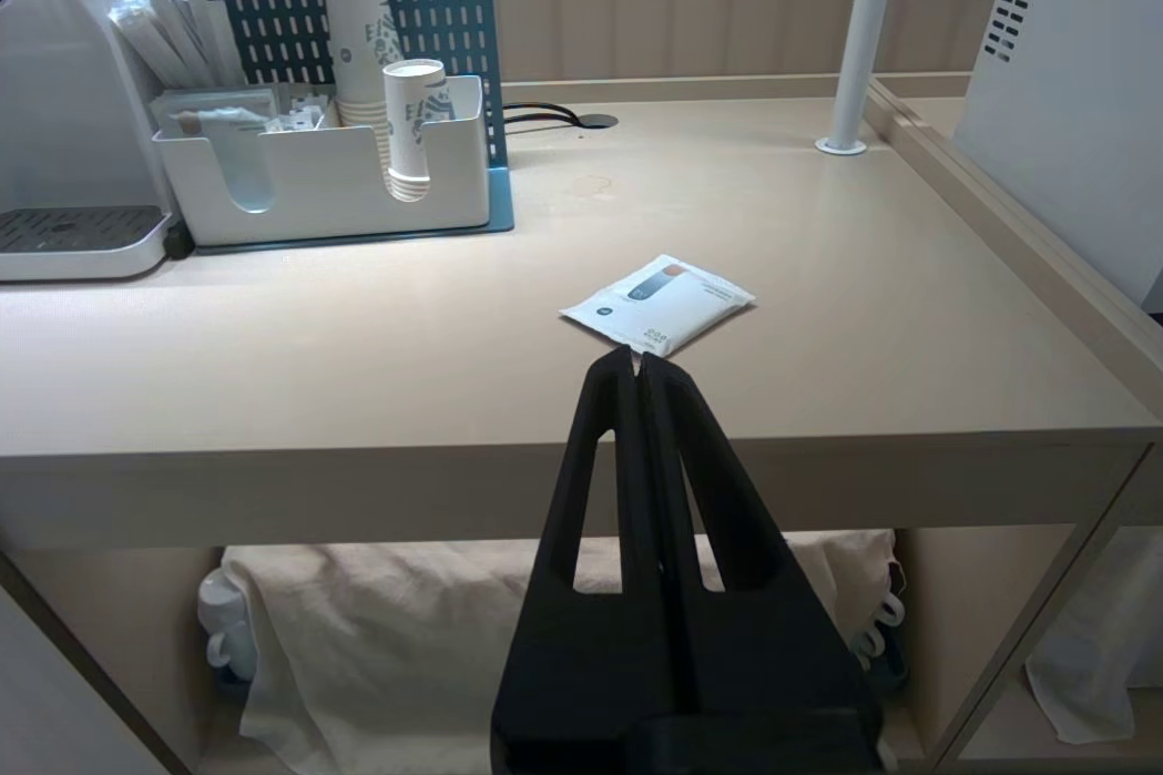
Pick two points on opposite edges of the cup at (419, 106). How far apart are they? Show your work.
True size: about 9.9 cm
Endpoints: (415, 59), (425, 177)
Apparent size = sqrt((425 - 415)^2 + (177 - 59)^2) = 118 px
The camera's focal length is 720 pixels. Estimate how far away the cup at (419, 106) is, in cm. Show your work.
Distance = focal length * true size / apparent size = 720 * 9.9 / 118 = 60.4 cm
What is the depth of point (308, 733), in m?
0.802
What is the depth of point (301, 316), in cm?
58.0
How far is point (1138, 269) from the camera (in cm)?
52.4
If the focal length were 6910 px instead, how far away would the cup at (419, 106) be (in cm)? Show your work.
Distance = focal length * true size / apparent size = 6910 * 9.9 / 118 = 579.7 cm
